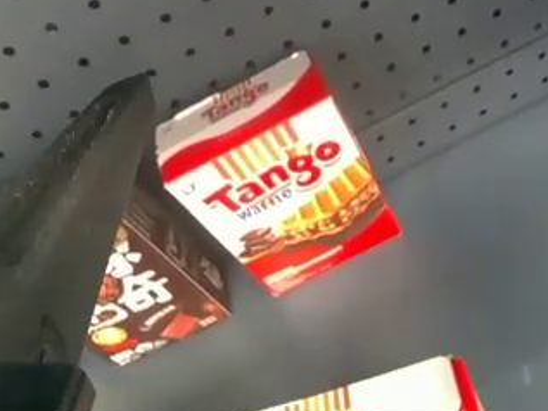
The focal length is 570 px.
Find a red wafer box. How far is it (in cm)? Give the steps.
Location: (265, 168)
Endpoints: (199, 219), (355, 139)
Apparent span = sqrt((355 - 199)**2 + (219 - 139)**2) = 175 px
Physical span ~ 9.7 cm
Depth = focal length * physical span / apparent span = 570 * 9.7 / 175 = 31.6 cm
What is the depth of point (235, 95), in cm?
32.0
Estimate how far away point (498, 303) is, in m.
0.327
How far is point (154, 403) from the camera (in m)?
0.361
